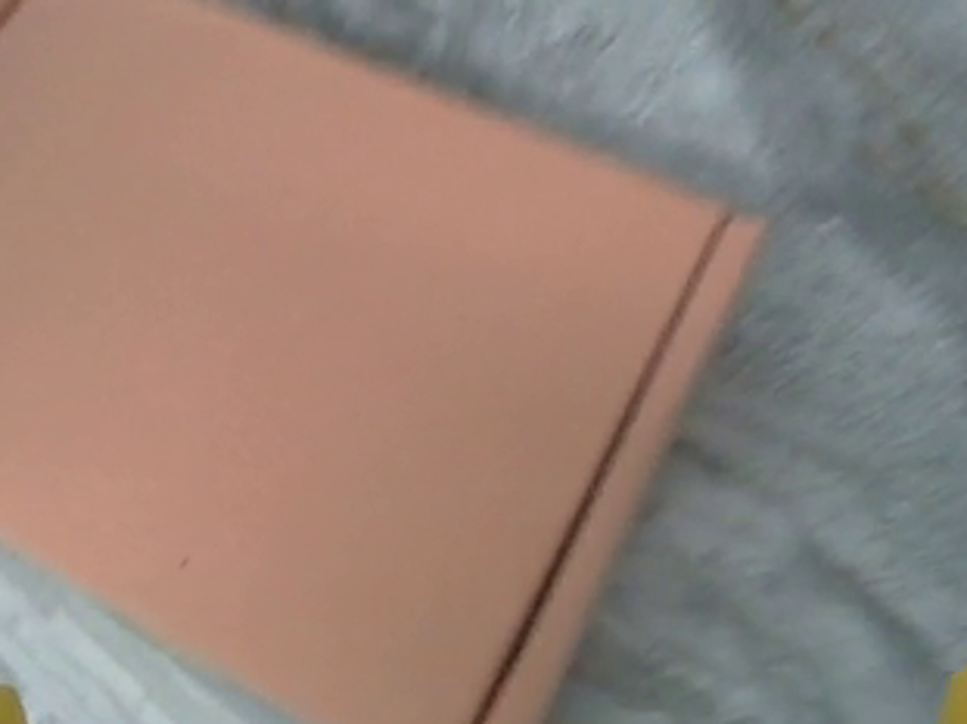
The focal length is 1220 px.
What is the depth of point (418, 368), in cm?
19.6
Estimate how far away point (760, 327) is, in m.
0.24
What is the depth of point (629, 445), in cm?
18.8
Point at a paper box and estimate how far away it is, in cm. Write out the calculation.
Location: (253, 337)
Opposite edges: (105, 598), (353, 56)
Span in pixels = sqrt((353 - 105)**2 + (598 - 56)**2) = 596 px
True span ~ 10.2 cm
Depth = focal length * true span / span in pixels = 1220 * 10.2 / 596 = 20.9 cm
